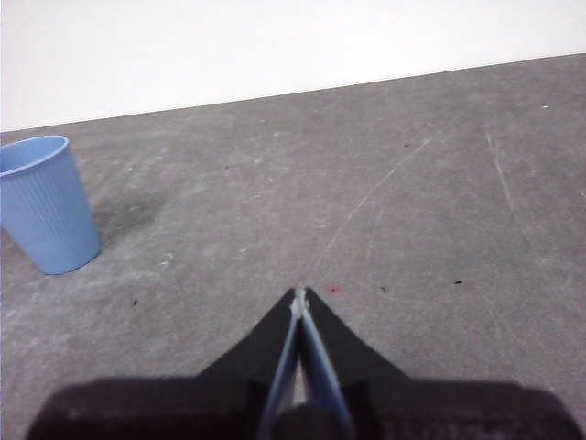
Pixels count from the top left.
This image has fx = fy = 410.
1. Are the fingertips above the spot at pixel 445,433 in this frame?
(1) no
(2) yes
(2)
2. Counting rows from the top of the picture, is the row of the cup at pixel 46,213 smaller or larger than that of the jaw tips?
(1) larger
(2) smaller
(2)
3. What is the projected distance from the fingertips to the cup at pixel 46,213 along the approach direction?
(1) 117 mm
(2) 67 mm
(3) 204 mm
(3)
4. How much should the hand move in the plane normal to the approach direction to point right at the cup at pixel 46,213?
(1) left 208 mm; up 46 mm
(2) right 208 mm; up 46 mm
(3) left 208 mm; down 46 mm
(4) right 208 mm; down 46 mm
(3)
